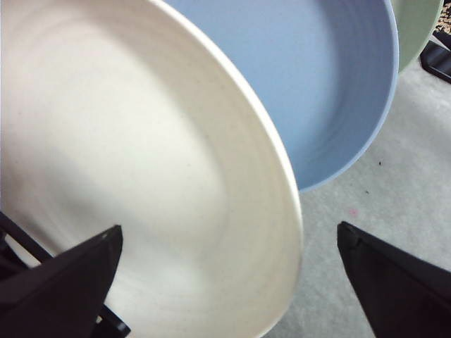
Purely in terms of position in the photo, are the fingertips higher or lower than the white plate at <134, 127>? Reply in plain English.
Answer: In the photo, the fingertips appear lower than the white plate at <134, 127>.
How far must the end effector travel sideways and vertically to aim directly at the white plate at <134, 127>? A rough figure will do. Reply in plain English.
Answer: Lining the jaws up with the white plate at <134, 127> requires a translation of 50 mm left and 34 mm up.
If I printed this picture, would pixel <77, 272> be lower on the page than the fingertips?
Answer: Yes.
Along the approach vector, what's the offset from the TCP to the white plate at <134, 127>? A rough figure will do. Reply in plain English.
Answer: Looking down the gripper's axis, the fingertips are behind the white plate at <134, 127> by 47 mm.
